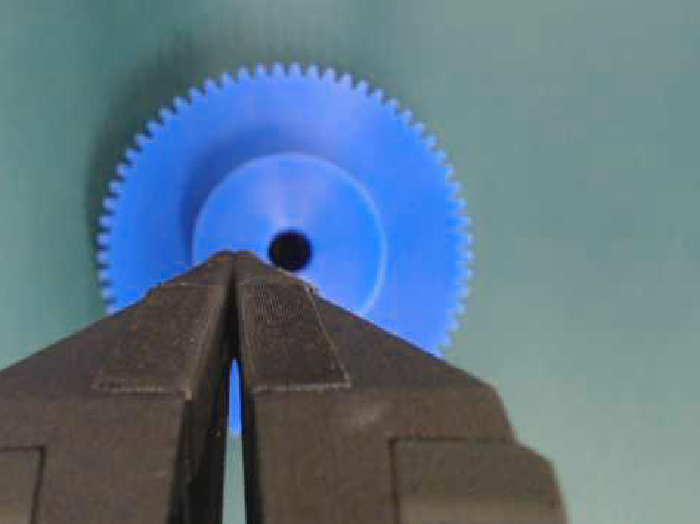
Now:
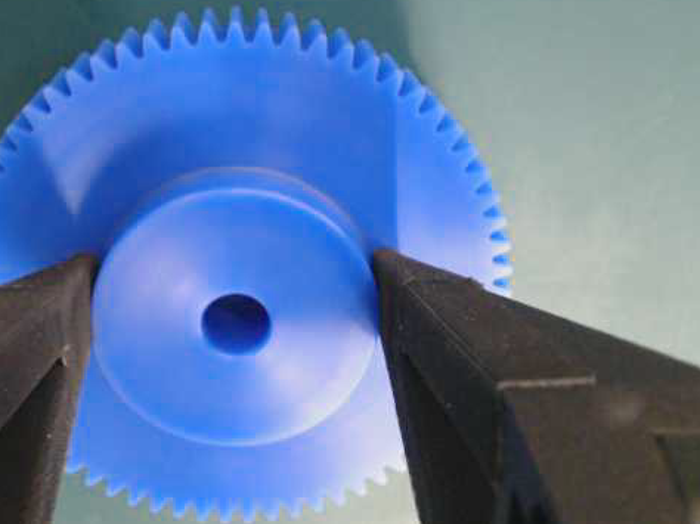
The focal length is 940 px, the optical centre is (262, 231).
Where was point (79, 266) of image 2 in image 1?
moved
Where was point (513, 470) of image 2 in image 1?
on the gripper
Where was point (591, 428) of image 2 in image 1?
on the gripper
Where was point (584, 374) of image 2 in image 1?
on the gripper
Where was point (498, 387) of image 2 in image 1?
on the gripper
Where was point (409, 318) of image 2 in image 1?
on the gripper
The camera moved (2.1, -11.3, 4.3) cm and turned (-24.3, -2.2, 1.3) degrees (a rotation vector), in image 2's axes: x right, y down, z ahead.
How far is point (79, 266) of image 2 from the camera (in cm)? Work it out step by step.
Same point in image 1: it moved, so can't triangulate
Depth ~ 15.9 cm
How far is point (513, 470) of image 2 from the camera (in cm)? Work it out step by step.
Same point in image 1: it moves with the camera, so can't triangulate
Depth ~ 9.2 cm
